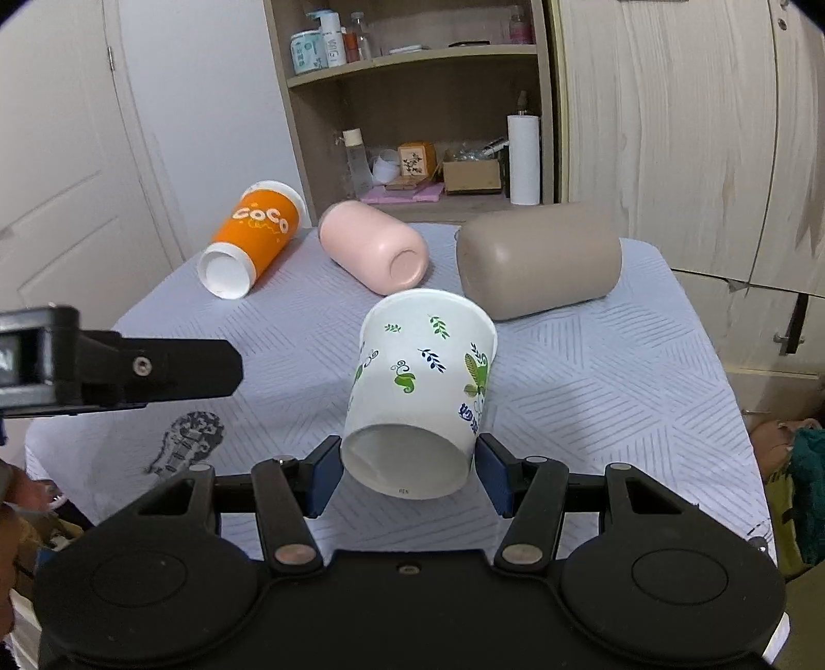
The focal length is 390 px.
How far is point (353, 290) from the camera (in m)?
0.321
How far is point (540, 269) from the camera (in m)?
0.224
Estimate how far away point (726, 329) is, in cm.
54.7
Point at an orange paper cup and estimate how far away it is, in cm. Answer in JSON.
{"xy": [270, 210], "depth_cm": 36.1}
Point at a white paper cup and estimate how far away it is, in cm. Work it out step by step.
Pixel: (428, 345)
Edge pixels: (354, 381), (483, 406)
Apparent span = √((483 − 354)² + (406 − 381)²) = 131 px
Actual span ≈ 4.9 cm
Depth = focal length × actual span ÷ apparent span = 390 × 4.9 ÷ 131 = 14.6 cm
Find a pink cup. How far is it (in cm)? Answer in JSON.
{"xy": [379, 250], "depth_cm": 27.2}
